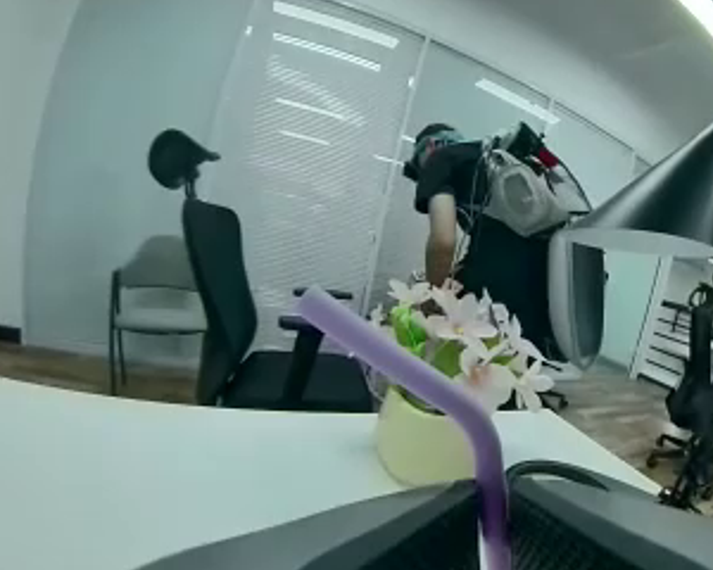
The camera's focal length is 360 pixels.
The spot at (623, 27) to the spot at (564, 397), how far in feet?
roughly 11.4 feet
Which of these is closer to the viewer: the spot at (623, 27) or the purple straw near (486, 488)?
the purple straw near (486, 488)
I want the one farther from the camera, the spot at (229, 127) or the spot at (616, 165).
the spot at (616, 165)
